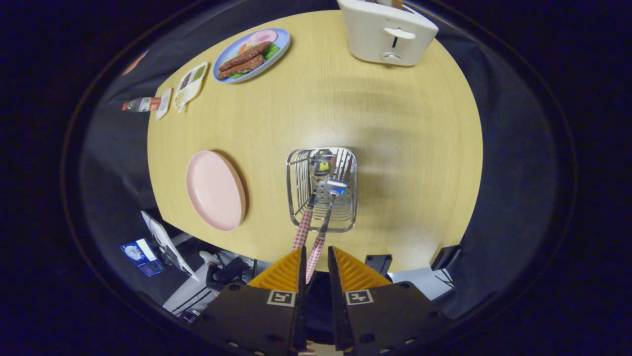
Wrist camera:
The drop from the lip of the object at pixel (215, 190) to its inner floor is 0.022 m.
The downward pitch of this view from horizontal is 73 deg.
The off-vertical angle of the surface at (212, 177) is 86 deg.
